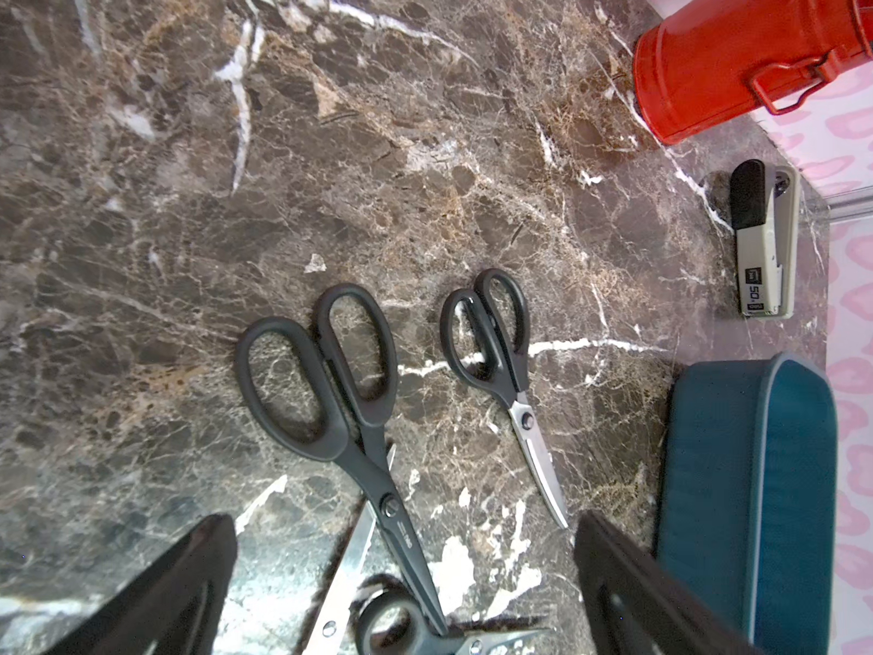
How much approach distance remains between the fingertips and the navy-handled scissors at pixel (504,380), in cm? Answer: 11.3 cm
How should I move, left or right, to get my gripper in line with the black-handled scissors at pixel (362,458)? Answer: Left
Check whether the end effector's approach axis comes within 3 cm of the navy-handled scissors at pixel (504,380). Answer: No
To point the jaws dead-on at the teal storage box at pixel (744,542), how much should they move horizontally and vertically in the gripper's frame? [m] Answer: Right 0.222 m / down 0.136 m
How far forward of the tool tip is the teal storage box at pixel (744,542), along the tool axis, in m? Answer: 0.091 m
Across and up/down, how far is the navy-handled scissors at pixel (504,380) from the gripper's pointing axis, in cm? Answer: Right 5.8 cm / down 3.3 cm
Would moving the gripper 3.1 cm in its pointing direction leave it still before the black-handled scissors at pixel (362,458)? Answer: Yes
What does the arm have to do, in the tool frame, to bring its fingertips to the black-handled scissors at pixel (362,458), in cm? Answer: Left 1.9 cm / down 4.0 cm / forward 6.4 cm
